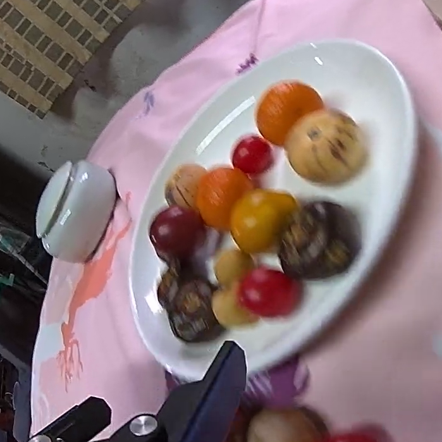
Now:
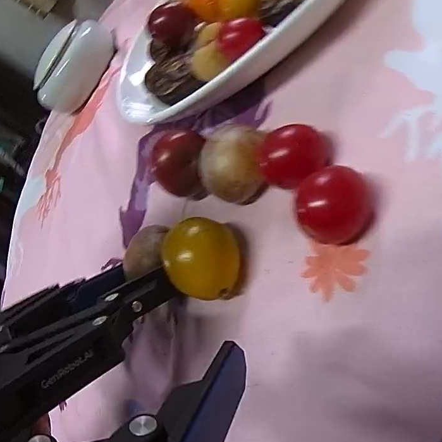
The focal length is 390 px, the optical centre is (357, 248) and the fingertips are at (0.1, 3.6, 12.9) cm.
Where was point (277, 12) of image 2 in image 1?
[306, 267]
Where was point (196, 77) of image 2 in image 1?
[220, 323]
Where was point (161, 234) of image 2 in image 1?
out of view
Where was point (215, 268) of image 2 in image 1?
out of view
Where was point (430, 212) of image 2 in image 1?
out of view
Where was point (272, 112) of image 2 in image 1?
[313, 387]
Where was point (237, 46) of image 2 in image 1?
[263, 307]
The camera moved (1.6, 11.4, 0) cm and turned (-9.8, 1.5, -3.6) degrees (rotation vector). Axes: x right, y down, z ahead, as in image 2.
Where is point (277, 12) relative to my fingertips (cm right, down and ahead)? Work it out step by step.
Match in image 1: (306, 267)
Lens distortion: too large to triangulate
Estimated depth: about 19.6 cm
Right of the camera: about -4.7 cm
Down from the camera: about -13.9 cm
From the fingertips = (right, down, depth) - fingertips = (-4.7, -13.9, 19.6) - (0.1, 3.6, 12.9) = (-4.8, -17.5, 6.7) cm
Is that point where the fingertips would close? no
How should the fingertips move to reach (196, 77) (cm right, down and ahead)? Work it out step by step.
Match in image 1: (220, 323)
Lens distortion: too large to triangulate
Estimated depth: about 22.6 cm
Right of the camera: about -10.7 cm
Down from the camera: about -11.4 cm
From the fingertips = (right, down, depth) - fingertips = (-10.7, -11.4, 22.6) - (0.1, 3.6, 12.9) = (-10.8, -15.0, 9.7) cm
Is that point where the fingertips would close? no
